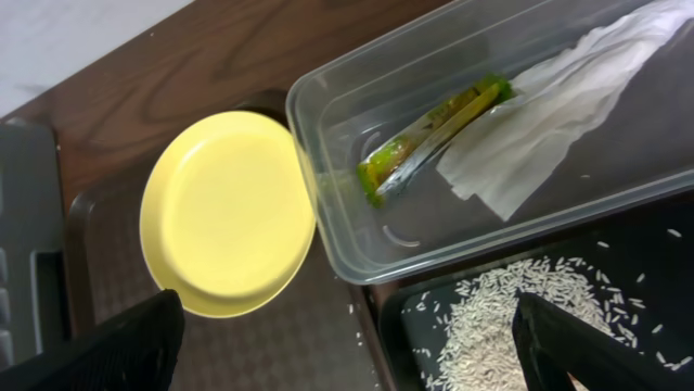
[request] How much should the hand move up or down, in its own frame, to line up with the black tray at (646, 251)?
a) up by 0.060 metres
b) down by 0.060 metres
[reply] b
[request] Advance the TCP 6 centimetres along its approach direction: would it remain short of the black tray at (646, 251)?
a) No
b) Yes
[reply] b
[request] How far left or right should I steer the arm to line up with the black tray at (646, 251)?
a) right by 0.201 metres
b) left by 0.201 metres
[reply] a
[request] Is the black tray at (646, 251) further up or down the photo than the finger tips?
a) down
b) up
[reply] b
